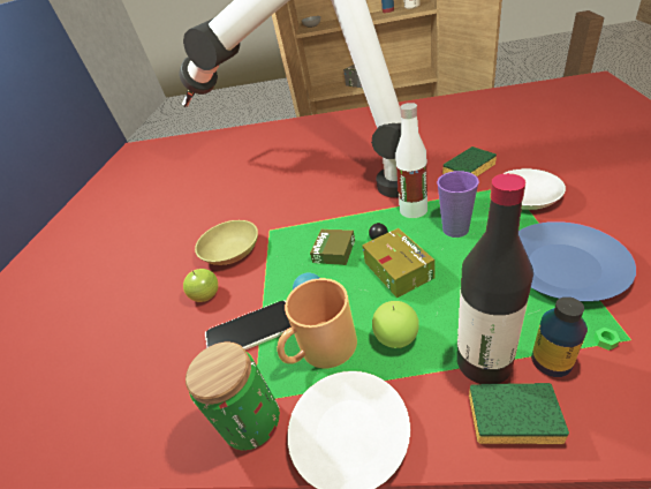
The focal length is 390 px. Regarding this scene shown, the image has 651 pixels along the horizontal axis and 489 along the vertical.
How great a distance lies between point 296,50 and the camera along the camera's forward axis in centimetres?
167.9

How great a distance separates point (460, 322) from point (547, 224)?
34.9 centimetres

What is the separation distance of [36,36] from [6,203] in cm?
51.2

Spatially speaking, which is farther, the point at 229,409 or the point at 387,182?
the point at 387,182

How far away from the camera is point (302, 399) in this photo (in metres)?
0.54

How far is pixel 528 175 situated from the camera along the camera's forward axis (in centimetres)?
83.6

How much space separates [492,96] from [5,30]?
4.512 feet

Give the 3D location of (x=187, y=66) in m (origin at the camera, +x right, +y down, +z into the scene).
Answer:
(-0.309, -0.399, 0.897)

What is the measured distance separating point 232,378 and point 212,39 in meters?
0.63

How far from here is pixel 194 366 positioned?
1.557 feet

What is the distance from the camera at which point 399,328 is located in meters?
0.56

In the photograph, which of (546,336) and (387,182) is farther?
(387,182)

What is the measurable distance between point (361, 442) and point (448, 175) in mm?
490

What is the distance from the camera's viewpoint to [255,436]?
0.50 meters

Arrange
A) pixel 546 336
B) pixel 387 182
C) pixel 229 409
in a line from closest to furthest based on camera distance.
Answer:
pixel 229 409 → pixel 546 336 → pixel 387 182

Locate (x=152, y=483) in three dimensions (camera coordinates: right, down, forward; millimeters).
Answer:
(-226, 313, 515)

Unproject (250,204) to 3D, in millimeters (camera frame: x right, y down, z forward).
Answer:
(-188, -100, 998)

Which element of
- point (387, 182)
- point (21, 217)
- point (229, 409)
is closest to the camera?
point (229, 409)

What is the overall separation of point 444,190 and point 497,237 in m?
0.32

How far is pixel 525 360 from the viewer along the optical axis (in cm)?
54.1

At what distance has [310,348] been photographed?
1.864 ft

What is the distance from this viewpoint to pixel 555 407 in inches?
18.09
